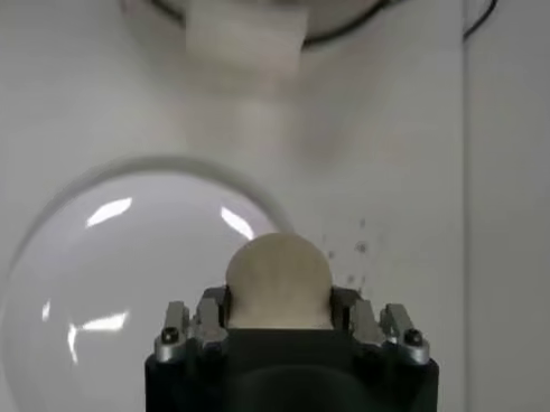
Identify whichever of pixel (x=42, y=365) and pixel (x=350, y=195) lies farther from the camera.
Pixel (x=350, y=195)

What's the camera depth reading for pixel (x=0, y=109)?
38.3 cm

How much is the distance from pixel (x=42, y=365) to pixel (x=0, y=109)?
27.5 cm

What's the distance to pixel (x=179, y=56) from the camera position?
43.1 cm

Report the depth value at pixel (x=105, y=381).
38.3 cm

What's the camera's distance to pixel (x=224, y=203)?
40.9 cm

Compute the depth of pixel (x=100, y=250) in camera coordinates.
38.4 cm

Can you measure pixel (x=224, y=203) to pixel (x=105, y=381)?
22.9 cm

